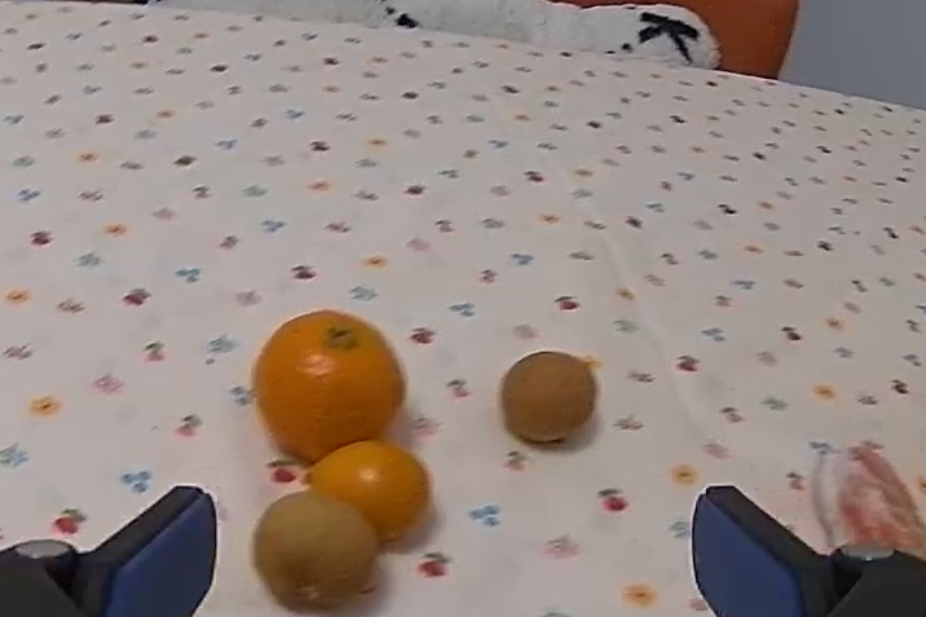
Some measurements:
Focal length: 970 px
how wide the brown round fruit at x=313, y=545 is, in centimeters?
about 2.7 centimeters

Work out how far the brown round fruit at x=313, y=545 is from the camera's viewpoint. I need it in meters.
about 0.198 meters

